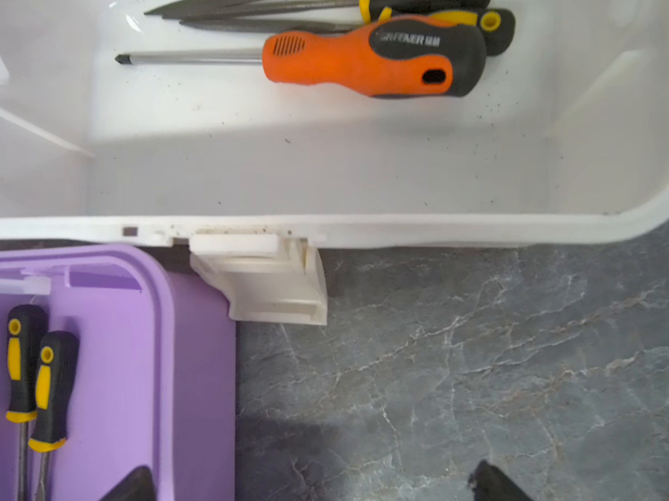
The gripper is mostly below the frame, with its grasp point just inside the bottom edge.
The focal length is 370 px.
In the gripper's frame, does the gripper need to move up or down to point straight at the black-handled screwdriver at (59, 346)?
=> It's down in the gripper's frame.
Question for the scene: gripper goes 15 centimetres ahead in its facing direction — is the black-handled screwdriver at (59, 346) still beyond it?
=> Nope.
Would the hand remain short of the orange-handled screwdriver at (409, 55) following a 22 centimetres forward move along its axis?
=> Nope.
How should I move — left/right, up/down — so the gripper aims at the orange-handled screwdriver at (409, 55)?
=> It needs 4.0 centimetres right and 9.9 centimetres up.
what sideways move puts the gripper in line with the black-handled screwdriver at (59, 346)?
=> Around 14.0 centimetres left.
